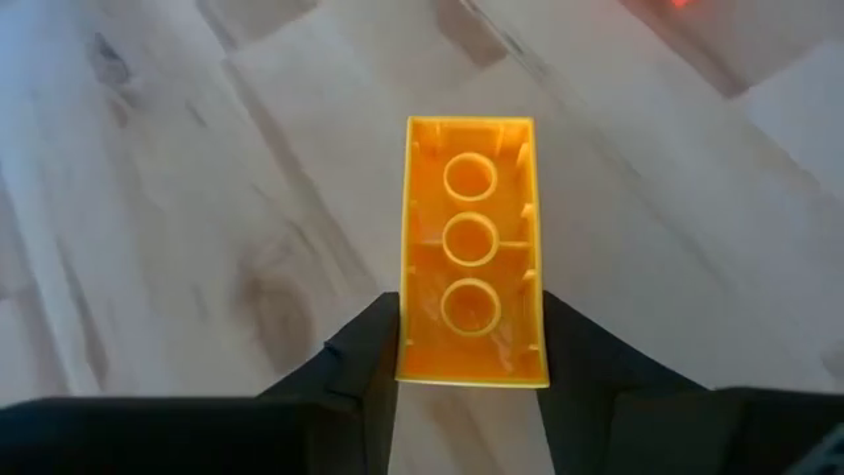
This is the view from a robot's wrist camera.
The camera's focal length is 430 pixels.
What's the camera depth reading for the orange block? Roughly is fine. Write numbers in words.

Ninety-three millimetres.

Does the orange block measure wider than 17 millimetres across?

Yes.

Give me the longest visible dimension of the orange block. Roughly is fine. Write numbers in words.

Sixty-four millimetres.

